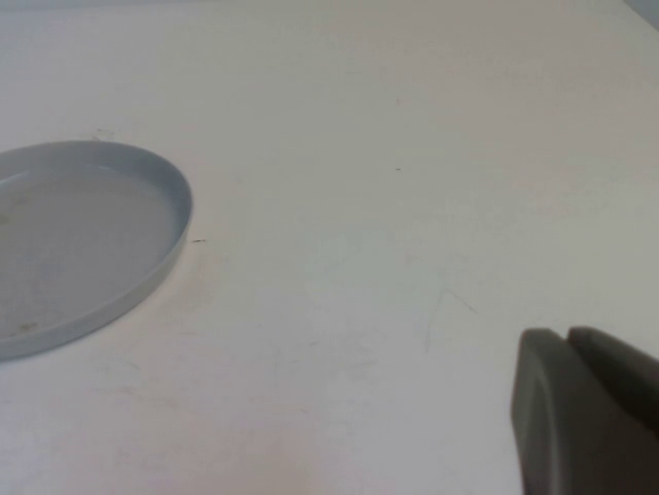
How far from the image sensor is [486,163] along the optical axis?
17.75 inches

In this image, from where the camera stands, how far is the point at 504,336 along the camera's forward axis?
0.32 m

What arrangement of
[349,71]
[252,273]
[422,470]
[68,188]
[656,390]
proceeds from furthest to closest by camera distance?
[349,71]
[68,188]
[252,273]
[422,470]
[656,390]

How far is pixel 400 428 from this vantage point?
0.28m

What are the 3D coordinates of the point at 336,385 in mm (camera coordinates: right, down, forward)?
(4, 59, 298)

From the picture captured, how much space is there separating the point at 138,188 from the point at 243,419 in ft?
0.67

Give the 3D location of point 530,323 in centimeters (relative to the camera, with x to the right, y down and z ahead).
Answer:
(10.7, 3.3, 33.0)

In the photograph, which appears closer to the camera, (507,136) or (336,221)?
(336,221)

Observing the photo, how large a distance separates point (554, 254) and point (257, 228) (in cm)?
18.0

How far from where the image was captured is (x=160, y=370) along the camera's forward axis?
12.03 inches

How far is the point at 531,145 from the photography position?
0.47 m

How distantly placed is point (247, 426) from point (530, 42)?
50.7 cm

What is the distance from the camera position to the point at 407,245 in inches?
14.91

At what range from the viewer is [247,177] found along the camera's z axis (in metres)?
0.44

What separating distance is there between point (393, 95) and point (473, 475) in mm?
358

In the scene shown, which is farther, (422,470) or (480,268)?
(480,268)

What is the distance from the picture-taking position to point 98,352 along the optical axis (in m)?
0.32

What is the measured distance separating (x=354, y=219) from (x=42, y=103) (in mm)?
304

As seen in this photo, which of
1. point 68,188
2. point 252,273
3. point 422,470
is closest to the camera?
point 422,470

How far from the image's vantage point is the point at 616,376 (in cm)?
9.5

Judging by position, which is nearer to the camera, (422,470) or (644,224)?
(422,470)

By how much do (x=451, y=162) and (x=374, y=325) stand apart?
17.6cm

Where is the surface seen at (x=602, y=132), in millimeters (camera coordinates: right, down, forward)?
(212, -99, 484)
